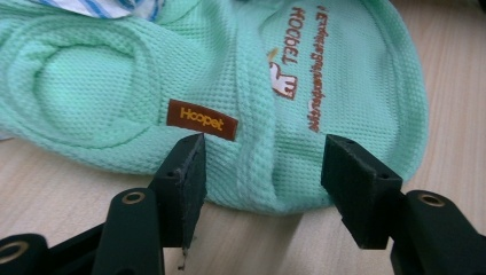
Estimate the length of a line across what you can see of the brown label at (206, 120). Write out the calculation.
Physical span ~ 2.9 cm
Opposite edges: (168, 111), (236, 128)
Span in pixels = sqrt((236 - 168)**2 + (128 - 111)**2) = 70 px
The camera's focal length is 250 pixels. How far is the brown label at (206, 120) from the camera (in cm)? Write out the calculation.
Depth = focal length * physical span / span in pixels = 250 * 2.9 / 70 = 10.4 cm
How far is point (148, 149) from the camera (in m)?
0.092
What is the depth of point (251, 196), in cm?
8.7
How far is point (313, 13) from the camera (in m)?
0.151
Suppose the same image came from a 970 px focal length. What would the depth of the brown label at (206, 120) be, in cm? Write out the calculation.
Depth = focal length * physical span / span in pixels = 970 * 2.9 / 70 = 40.2 cm
